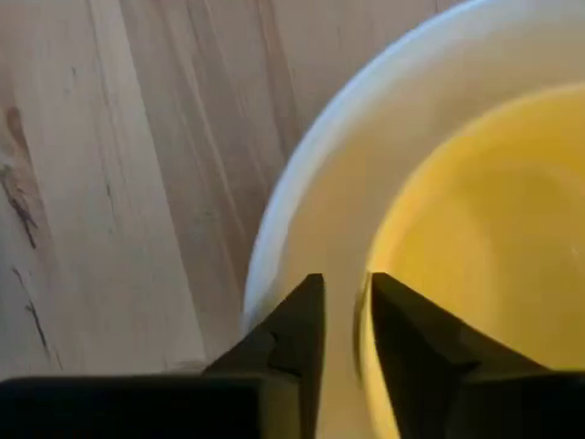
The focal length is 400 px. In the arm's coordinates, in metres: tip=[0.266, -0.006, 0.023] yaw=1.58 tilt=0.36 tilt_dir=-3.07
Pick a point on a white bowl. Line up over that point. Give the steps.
White bowl: at (319, 209)
Going straight down, the gripper lands at: (354, 290)
Offset right in the image ≈ -0.010 m
Offset up in the image ≈ 0.021 m
Image right, in the arm's axes = (cos(yaw), sin(yaw)) = (cos(1.58), sin(1.58)) = (-0.009, 1.000)
Image up, in the arm's axes = (-sin(yaw), cos(yaw)) = (-1.000, -0.009)
Move = offset right × image right + offset up × image up = -0.010 × (-0.009, 1.000) + 0.021 × (-1.000, -0.009) = (-0.021, -0.010) m
Goal = tip + move = (0.266, -0.006) + (-0.021, -0.010) = (0.245, -0.016) m
Distance to move = √((-0.021)² + (-0.010)²) = 0.023 m
Lined up before moving (within 0.02 m)? 0.023 ≥ 0.02, so no
